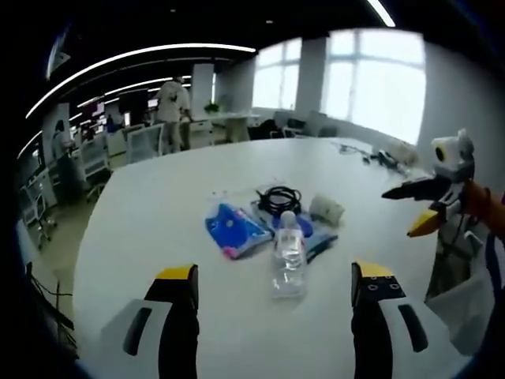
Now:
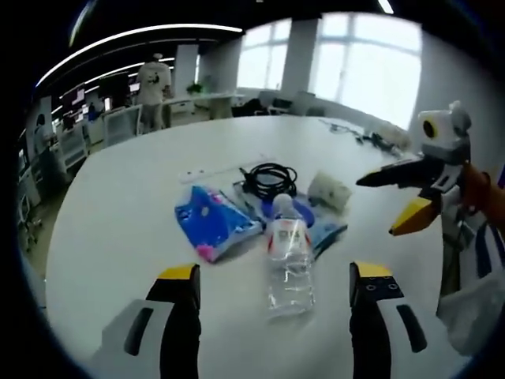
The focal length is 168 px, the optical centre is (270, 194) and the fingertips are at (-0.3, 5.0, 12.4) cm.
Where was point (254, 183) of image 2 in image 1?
[267, 202]
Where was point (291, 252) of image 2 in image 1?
[289, 252]
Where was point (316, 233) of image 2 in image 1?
[312, 240]
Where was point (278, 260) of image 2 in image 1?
[280, 257]
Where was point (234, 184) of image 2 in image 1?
[252, 203]
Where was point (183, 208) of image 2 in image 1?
[212, 220]
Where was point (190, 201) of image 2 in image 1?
[217, 215]
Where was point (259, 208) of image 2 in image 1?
[270, 221]
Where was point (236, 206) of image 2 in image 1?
[253, 220]
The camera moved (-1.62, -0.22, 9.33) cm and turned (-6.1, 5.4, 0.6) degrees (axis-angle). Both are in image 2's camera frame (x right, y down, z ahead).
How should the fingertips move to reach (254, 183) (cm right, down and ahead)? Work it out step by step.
In image 1: (267, 202)
Lens distortion: small
Corrected for the turn = (267, 202) rotated by (6.1, -5.4, -0.6) degrees = (251, 184)
Parallax in x = 251 − 254 = -3 px, too small to triangulate
Estimated depth ≈ 32.6 cm
Right of the camera = (x − centre x) × depth ÷ focal length = (254 − 270) × 32.6 ÷ 168 = -3.1 cm
Down from the camera = (y − centre y) × depth ÷ focal length = (183 − 194) × 32.6 ÷ 168 = -2.1 cm
From the fingertips = (right, down, depth) − fingertips = (-3.1, -2.1, 32.6) − (-0.3, 5.0, 12.4) = (-2.8, -7.1, 20.2) cm
Between the fingers? no
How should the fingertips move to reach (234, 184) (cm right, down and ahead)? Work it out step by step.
In image 1: (252, 203)
Lens distortion: small
Corrected for the turn = (252, 203) rotated by (6.1, -5.4, -0.6) degrees = (236, 185)
Parallax in x = 236 − 234 = 2 px, too small to triangulate
Estimated depth ≈ 33.2 cm
Right of the camera = (x − centre x) × depth ÷ focal length = (234 − 270) × 33.2 ÷ 168 = -7.1 cm
Down from the camera = (y − centre y) × depth ÷ focal length = (184 − 194) × 33.2 ÷ 168 = -2.0 cm
From the fingertips = (right, down, depth) − fingertips = (-7.1, -2.0, 33.2) − (-0.3, 5.0, 12.4) = (-6.8, -7.0, 20.8) cm
Between the fingers? no
